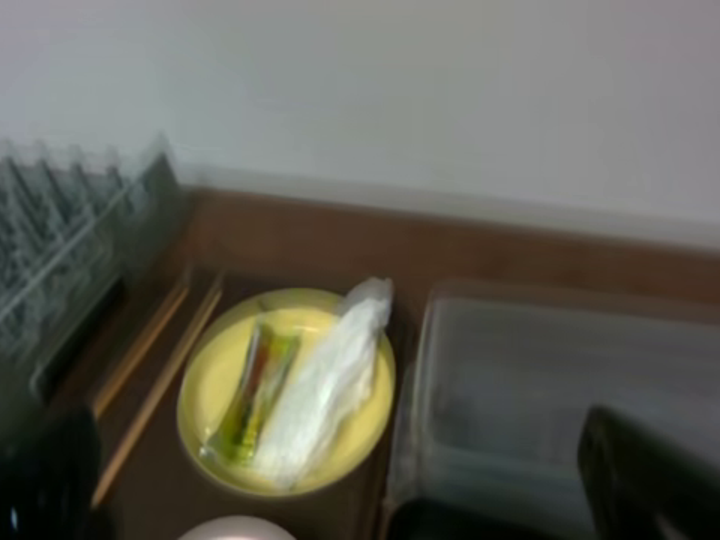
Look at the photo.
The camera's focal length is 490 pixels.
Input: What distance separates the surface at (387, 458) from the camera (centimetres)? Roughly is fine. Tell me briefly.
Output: Looking through the camera, the surface at (387, 458) is about 39 centimetres away.
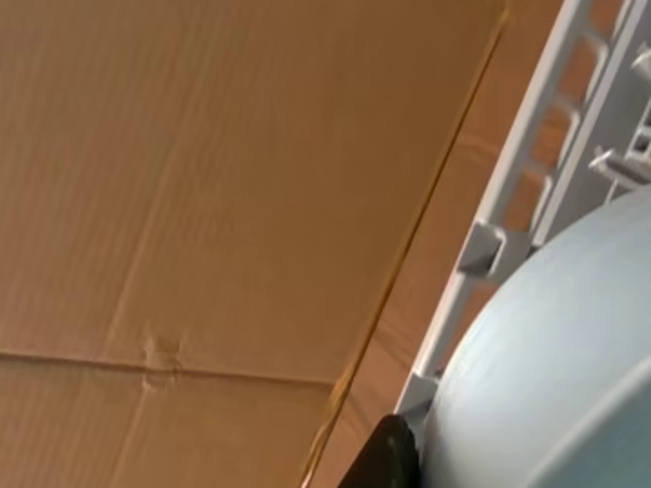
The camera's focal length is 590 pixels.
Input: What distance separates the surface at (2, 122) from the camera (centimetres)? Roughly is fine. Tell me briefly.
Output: Looking through the camera, the surface at (2, 122) is about 39 centimetres away.
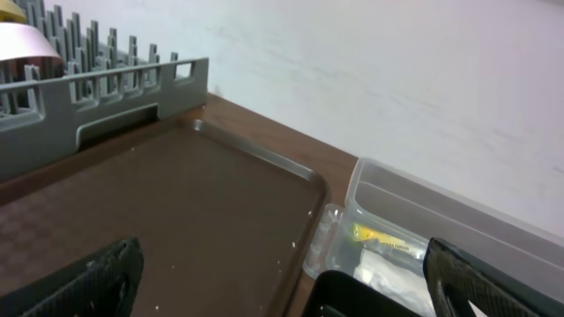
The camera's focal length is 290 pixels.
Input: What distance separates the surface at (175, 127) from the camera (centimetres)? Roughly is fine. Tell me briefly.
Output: Looking through the camera, the surface at (175, 127) is about 50 centimetres away.
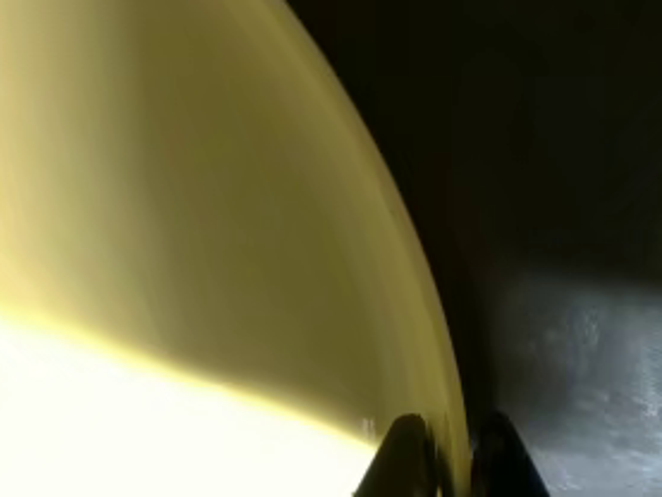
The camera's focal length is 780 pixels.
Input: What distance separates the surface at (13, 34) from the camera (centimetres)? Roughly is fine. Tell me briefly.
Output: Looking through the camera, the surface at (13, 34) is about 10 centimetres away.
